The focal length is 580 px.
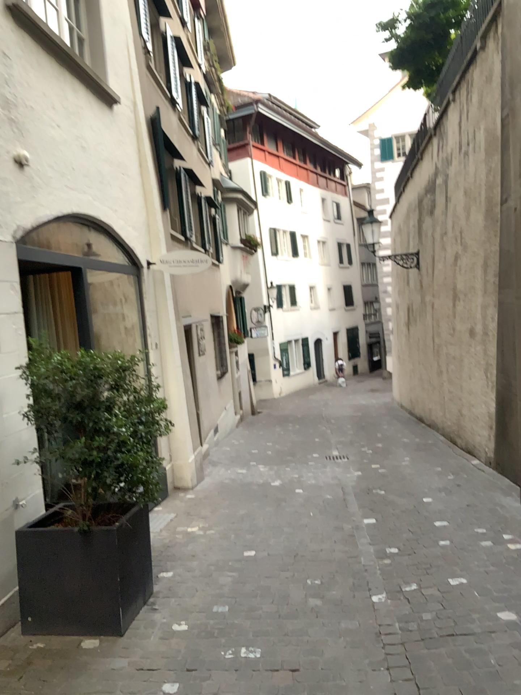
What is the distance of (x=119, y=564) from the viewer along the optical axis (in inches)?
134

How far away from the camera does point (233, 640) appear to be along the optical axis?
3.11m

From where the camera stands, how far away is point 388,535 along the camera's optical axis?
464cm

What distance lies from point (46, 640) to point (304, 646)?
4.71 ft

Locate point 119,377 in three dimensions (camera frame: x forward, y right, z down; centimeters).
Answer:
(360, -88, 20)

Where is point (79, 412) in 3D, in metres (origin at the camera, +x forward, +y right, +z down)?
(3.36, -1.05, 0.39)

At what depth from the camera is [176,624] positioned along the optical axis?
332 centimetres

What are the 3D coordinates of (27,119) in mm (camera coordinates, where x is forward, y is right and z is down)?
(4086, -1645, -1585)

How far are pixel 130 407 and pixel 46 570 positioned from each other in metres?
1.02

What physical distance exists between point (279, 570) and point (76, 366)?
2024 mm

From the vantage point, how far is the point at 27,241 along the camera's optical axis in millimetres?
4020

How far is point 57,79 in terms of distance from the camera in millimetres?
4723

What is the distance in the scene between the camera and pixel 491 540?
14.1 feet

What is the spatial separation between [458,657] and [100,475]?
2.07m

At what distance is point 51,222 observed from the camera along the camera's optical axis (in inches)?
172

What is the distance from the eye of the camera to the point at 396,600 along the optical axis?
3.48 metres
